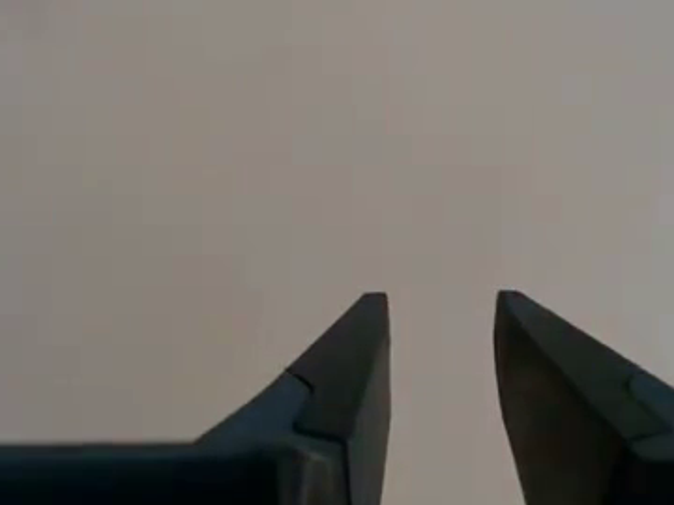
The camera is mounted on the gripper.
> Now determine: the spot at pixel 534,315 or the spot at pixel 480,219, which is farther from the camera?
the spot at pixel 480,219
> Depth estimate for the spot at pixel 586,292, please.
29.5 cm
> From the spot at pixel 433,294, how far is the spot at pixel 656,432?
21.0 cm
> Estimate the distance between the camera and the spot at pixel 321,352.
8.2 cm
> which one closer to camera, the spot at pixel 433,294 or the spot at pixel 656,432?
the spot at pixel 656,432
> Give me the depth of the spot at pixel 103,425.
22.4 cm
